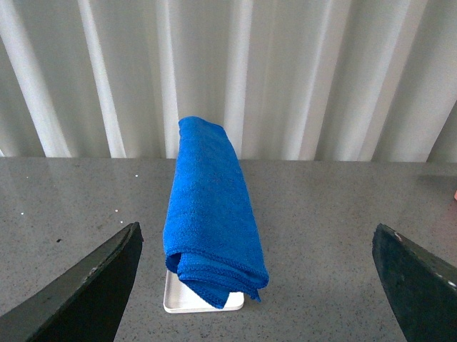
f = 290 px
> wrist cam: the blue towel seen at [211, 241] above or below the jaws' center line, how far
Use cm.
down: 13.8
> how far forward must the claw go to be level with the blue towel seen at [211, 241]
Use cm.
14.4
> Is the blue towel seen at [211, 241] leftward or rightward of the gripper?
left
